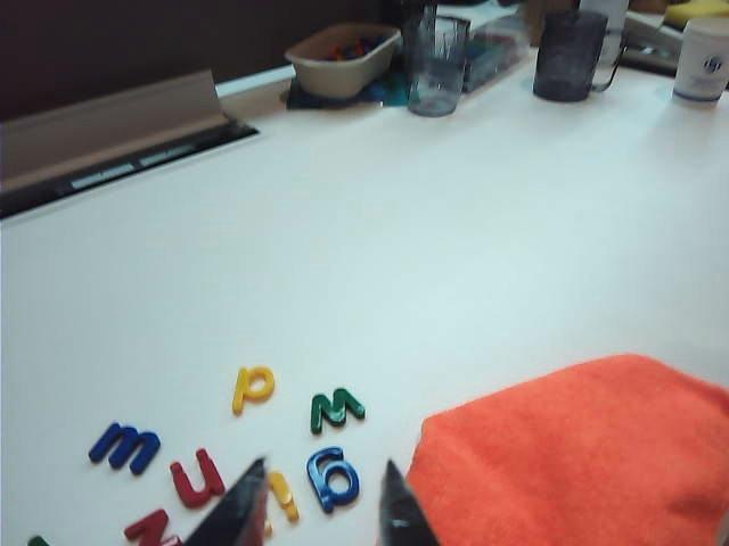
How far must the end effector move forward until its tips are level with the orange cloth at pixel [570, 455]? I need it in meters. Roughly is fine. Approx. 0.12 m.
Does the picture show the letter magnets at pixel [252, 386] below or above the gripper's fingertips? Above.
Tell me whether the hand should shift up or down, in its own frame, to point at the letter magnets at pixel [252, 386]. Down.
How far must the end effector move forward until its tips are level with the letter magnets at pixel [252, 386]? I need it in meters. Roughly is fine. Approx. 0.18 m.
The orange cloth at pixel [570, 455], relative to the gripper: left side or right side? Right.
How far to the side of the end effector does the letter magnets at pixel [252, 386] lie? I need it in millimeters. Left 68 mm.
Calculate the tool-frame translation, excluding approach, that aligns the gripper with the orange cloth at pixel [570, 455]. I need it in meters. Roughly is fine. Right 0.11 m, down 0.13 m.
